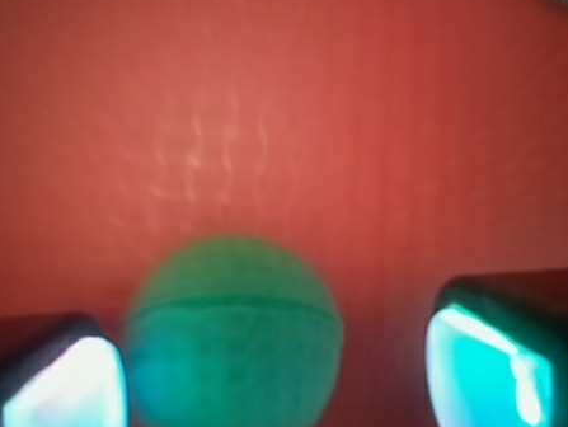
**What's the camera's distance to the spot at pixel (33, 17) (cm)?**
~9.9 centimetres

**Compute the depth of the spot at pixel (291, 140) in camera coordinates. Use cm.**
~10.9 centimetres

**Is the gap between the camera and the spot at pixel (484, 207) smaller than 16 centimetres?**
yes

**Depth of the spot at pixel (108, 230) from the viewer (cm)?**
~10.1 centimetres

**What's the z-distance of the spot at pixel (397, 355) from the camera (cm)?**
~11.3 centimetres

**Distance of the spot at pixel (519, 229) from the lens (cm)?**
~11.9 centimetres

**dist the spot at pixel (491, 13) to the spot at pixel (484, 207) (cm)?**
~5.9 centimetres

